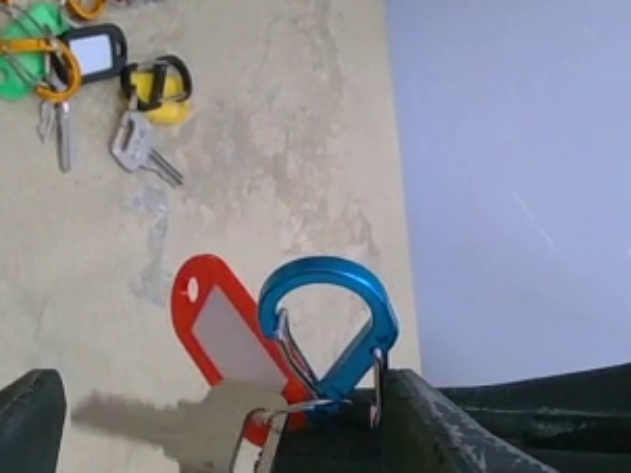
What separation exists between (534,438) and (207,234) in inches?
10.88

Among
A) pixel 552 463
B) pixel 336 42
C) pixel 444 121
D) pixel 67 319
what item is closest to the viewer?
pixel 552 463

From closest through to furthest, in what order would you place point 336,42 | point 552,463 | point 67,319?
point 552,463
point 67,319
point 336,42

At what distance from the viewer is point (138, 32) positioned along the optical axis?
365 millimetres

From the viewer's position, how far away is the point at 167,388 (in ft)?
1.230

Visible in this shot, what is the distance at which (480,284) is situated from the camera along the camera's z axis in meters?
0.702

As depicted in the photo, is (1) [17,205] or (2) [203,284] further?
(1) [17,205]

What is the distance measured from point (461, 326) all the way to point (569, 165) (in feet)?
0.543

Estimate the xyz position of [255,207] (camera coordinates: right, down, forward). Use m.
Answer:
(-0.035, -0.016, 0.457)

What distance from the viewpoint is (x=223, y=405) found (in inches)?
6.11

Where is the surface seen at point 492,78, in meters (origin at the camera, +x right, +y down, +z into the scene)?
(0.141, -0.127, 0.662)

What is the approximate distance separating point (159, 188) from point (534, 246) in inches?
15.54

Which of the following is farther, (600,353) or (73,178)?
(600,353)

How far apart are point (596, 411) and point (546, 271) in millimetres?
540

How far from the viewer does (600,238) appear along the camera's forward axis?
0.657m

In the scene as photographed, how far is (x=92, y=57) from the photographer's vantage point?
32.5cm

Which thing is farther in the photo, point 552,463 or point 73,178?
point 73,178

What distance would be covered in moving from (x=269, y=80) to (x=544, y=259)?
0.313 m

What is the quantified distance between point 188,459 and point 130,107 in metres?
0.217

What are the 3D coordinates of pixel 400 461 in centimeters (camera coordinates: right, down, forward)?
(1.3, 3.5, 12.7)

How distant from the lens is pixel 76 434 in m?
0.317

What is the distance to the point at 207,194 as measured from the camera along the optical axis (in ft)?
1.351

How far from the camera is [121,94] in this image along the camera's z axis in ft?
1.157
